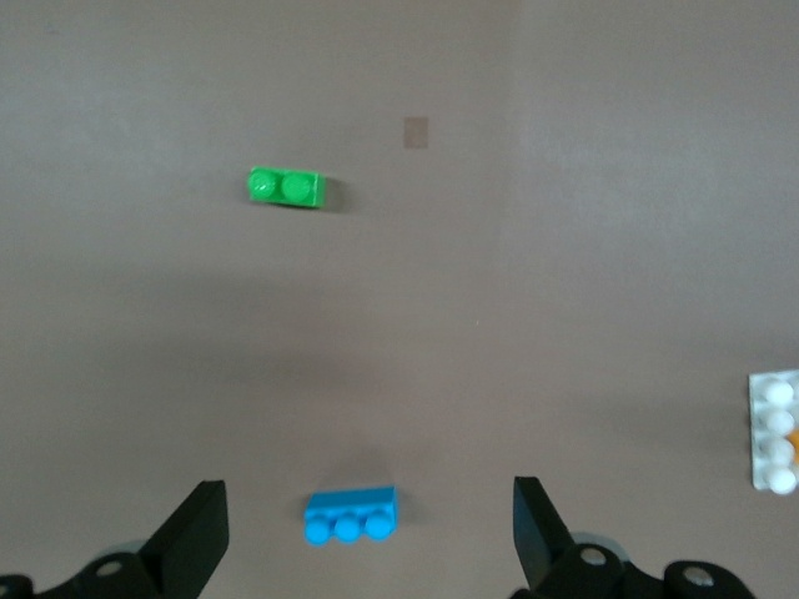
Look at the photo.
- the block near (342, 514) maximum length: 9.6 centimetres
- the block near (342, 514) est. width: 5.5 centimetres
